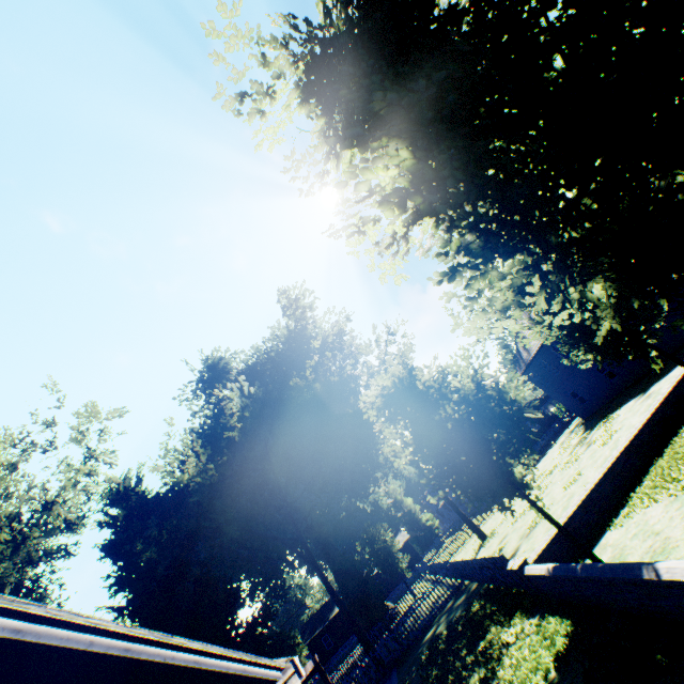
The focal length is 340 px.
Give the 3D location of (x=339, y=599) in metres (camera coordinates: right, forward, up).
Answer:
(-0.18, 22.44, -16.86)

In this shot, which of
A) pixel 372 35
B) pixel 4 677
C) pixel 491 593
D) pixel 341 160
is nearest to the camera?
pixel 4 677

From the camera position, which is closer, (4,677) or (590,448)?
(4,677)

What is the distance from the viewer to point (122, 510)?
29734 millimetres

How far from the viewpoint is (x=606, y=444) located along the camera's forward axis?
714 inches

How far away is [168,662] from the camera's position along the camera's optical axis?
3584mm

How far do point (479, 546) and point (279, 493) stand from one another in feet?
51.2

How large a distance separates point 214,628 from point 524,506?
958 inches

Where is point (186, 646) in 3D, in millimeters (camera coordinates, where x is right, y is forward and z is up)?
(-1755, 3859, -3431)

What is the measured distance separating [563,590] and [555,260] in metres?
9.05

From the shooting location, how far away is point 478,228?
4.11 m

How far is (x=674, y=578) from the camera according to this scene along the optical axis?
183 inches

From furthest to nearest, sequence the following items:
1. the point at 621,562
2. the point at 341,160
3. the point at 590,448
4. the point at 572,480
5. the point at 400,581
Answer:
the point at 400,581, the point at 590,448, the point at 572,480, the point at 621,562, the point at 341,160

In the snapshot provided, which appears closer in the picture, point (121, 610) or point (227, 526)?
point (227, 526)

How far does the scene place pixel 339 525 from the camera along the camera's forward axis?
67.2m

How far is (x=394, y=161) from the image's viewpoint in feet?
9.98

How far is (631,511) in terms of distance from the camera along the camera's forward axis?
374 inches

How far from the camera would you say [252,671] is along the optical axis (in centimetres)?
486

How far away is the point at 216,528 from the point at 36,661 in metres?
23.0

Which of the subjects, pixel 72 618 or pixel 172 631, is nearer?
pixel 72 618

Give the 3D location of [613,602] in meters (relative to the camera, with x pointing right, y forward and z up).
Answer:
(5.20, 6.54, -4.98)

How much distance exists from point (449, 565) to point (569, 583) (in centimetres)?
1482

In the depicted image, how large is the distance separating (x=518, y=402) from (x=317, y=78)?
8830 mm
